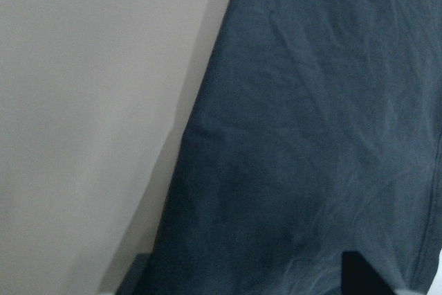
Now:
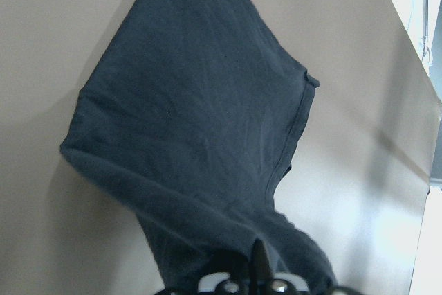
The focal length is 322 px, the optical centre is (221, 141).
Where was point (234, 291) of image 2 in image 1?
moved
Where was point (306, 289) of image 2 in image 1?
on the gripper
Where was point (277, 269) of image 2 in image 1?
out of view
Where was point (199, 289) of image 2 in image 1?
on the gripper
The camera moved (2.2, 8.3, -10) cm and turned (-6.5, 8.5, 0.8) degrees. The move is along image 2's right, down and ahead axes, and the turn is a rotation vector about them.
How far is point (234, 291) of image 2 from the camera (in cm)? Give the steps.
In image 1: it moved, so can't triangulate
Depth ≈ 11.0 cm
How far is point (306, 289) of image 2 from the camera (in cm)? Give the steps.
In image 1: it moves with the camera, so can't triangulate
Depth ≈ 11.8 cm
